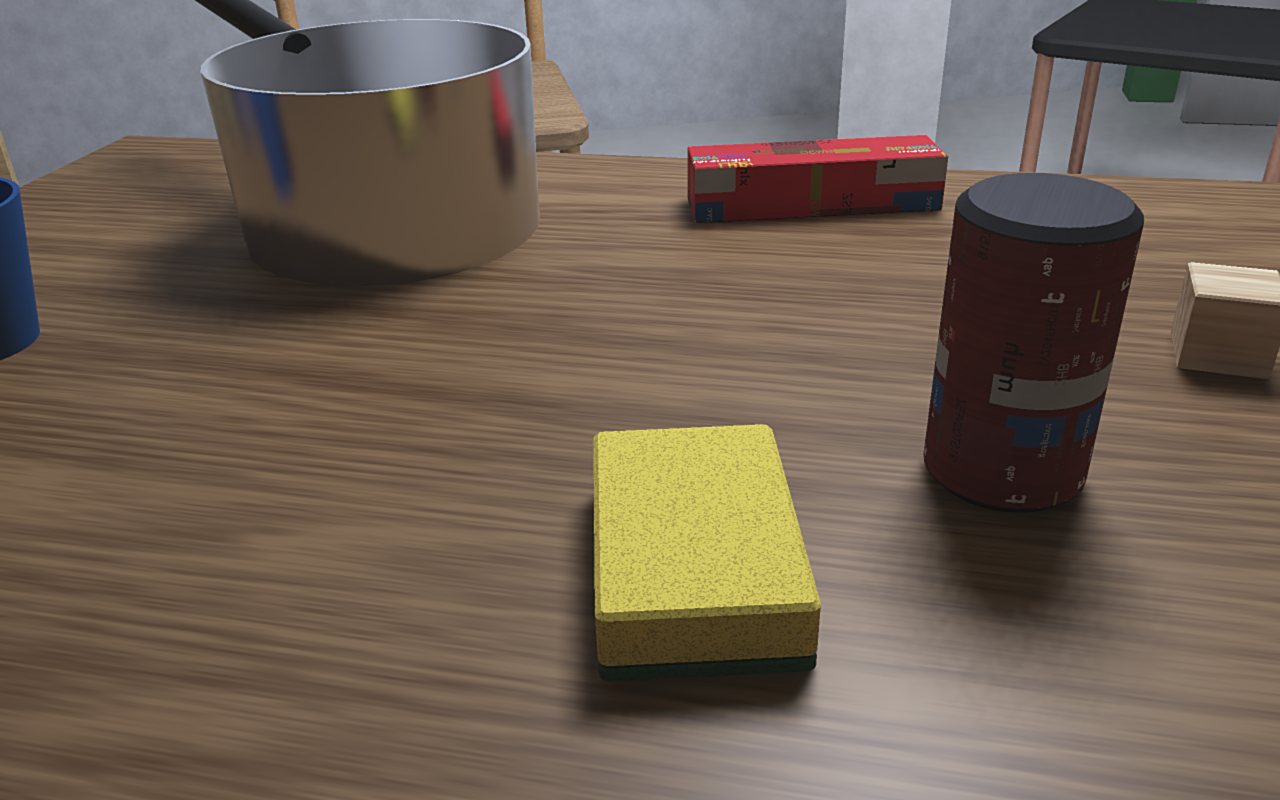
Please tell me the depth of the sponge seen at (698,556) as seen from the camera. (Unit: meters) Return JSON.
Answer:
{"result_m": 0.368}
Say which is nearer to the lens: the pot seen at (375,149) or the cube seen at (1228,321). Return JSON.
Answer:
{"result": "cube"}
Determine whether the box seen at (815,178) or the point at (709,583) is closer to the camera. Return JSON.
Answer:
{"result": "point at (709,583)"}
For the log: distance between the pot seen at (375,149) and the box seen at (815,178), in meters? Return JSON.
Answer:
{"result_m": 0.283}
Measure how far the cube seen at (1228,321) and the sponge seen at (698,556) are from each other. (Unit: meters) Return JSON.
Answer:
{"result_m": 0.309}
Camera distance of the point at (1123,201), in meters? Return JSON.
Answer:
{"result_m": 0.390}
